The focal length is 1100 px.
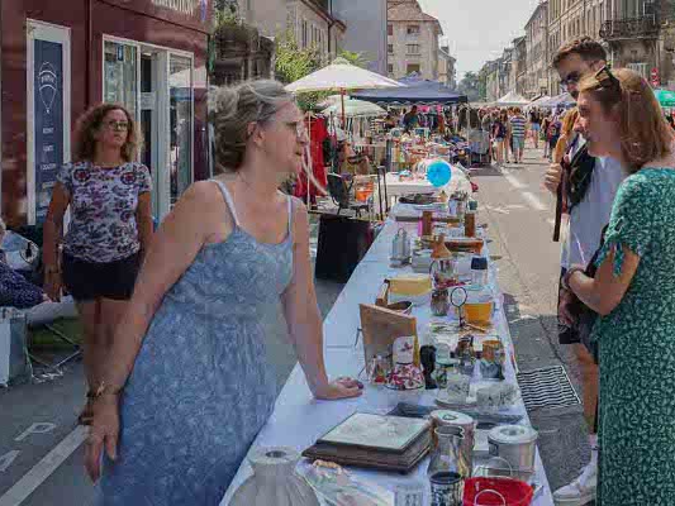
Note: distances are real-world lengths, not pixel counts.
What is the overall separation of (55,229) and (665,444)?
156 inches

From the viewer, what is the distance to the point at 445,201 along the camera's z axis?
1081 centimetres

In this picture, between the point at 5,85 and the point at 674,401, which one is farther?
the point at 5,85

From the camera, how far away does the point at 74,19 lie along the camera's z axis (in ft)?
38.0

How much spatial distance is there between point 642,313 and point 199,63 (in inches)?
563

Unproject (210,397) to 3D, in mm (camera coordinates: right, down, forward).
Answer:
(-342, 392, 2981)

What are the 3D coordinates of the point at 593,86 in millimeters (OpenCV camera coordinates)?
(803, -523, 3445)

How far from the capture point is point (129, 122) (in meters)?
6.16

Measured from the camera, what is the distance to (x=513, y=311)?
9.91 m

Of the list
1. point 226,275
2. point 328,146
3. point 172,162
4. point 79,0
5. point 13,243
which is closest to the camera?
point 226,275

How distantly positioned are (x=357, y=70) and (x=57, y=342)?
872cm

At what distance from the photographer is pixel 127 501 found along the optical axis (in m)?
3.05

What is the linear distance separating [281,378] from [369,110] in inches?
770

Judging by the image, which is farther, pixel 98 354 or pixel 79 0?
pixel 79 0

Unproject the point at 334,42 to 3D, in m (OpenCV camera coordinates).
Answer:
(-0.13, -11.23, 58.60)

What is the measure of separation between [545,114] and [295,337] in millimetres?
65994

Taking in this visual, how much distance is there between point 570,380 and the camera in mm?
7332

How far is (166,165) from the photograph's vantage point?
15.1 meters

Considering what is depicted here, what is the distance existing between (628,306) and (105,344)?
341cm

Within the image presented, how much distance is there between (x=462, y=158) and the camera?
3105cm

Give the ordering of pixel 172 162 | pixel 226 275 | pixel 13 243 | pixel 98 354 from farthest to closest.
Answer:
pixel 172 162
pixel 13 243
pixel 98 354
pixel 226 275

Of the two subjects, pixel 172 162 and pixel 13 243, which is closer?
pixel 13 243

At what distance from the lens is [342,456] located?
295 cm
